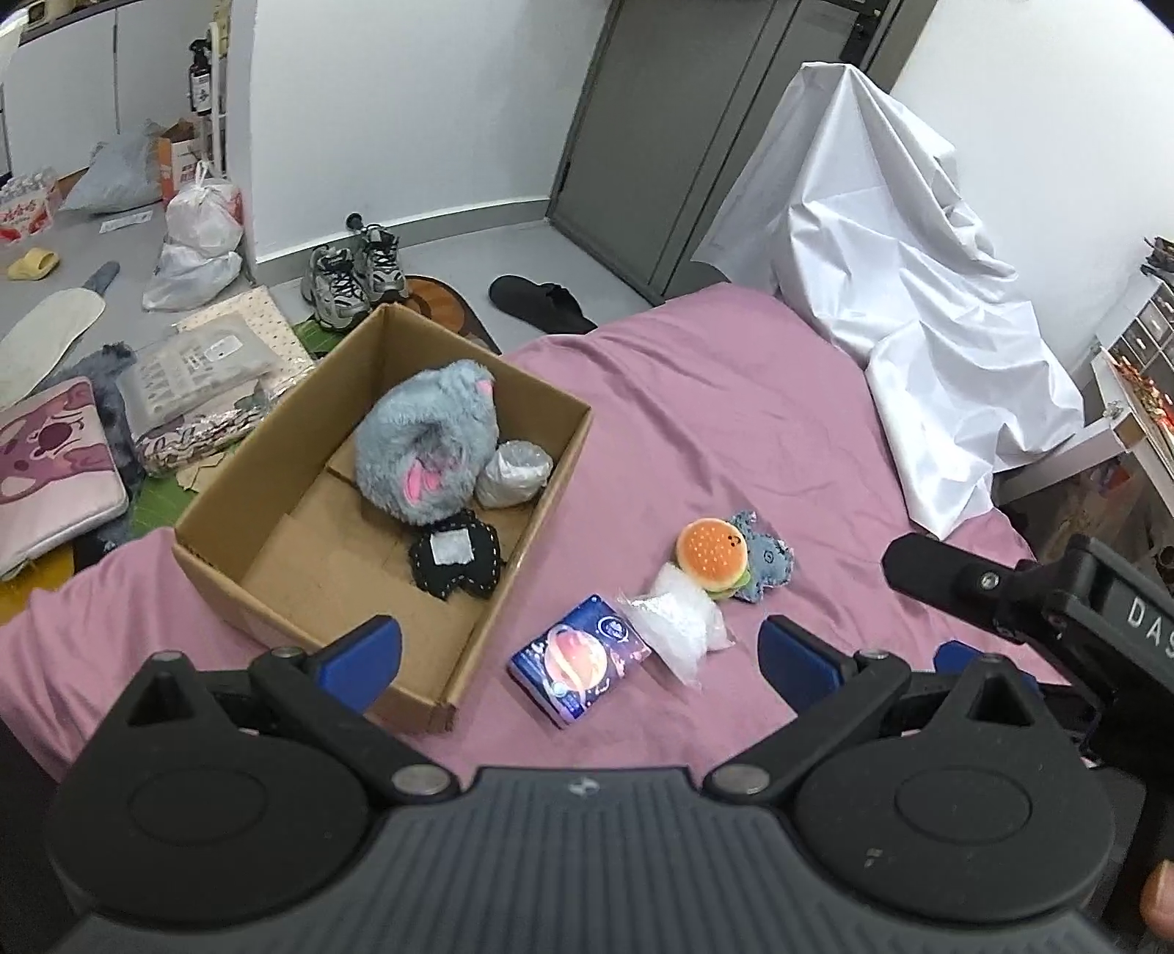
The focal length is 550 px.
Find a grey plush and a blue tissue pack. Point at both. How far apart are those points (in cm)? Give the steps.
Grey plush: at (434, 422), depth ≈ 28.2 cm
Blue tissue pack: at (585, 654), depth ≈ 29.5 cm
Gap across the image ≈ 15.0 cm
Depth gap = 29.5 − 28.2 = 1.3 cm
Total distance = √(gap across the image² + depth gap²) = √(15.0² + 1.3²) = 15.1 cm
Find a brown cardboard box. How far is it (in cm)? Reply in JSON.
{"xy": [283, 548], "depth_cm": 28.8}
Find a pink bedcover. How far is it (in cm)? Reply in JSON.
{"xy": [719, 402], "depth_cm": 47.4}
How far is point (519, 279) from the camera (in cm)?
117.4
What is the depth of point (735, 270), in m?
0.775
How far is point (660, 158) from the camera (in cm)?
115.0
